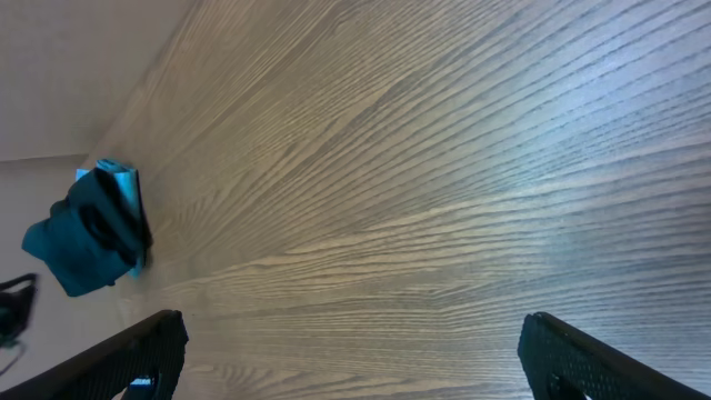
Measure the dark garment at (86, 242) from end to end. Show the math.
True span ≈ 18.4 cm
Edges: (54, 274), (124, 205)
Span in pixels = sqrt((124 - 54)^2 + (274 - 205)^2) = 98 px
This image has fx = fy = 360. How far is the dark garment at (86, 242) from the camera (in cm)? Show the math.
Depth = focal length * true span / span in pixels = 360 * 18.4 / 98 = 67.6 cm
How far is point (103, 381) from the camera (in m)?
0.065
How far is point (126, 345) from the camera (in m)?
0.072
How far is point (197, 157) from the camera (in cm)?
57.1
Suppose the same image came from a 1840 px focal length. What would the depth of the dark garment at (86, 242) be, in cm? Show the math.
Depth = focal length * true span / span in pixels = 1840 * 18.4 / 98 = 345.5 cm
